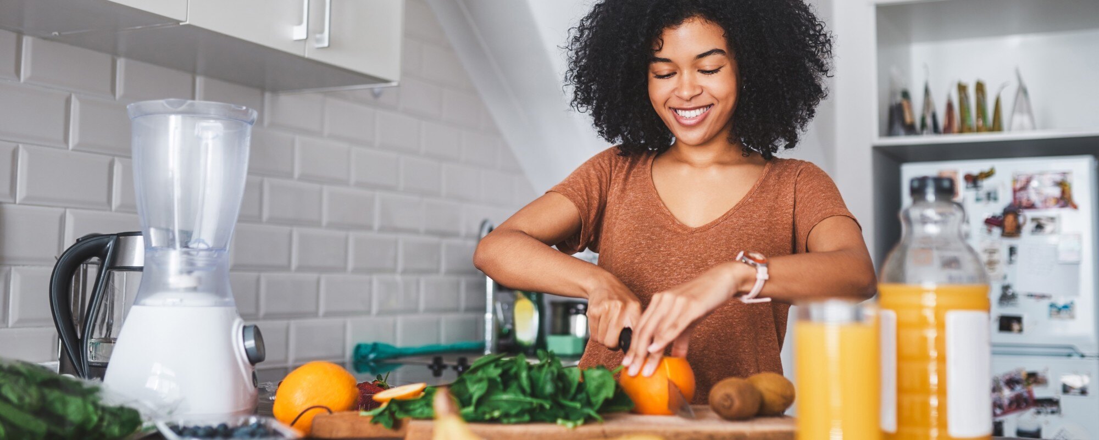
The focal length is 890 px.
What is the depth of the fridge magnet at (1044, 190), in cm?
266.0
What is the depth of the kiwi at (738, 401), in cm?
89.4
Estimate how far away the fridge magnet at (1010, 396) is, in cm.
262.1
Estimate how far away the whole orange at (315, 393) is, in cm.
104.3
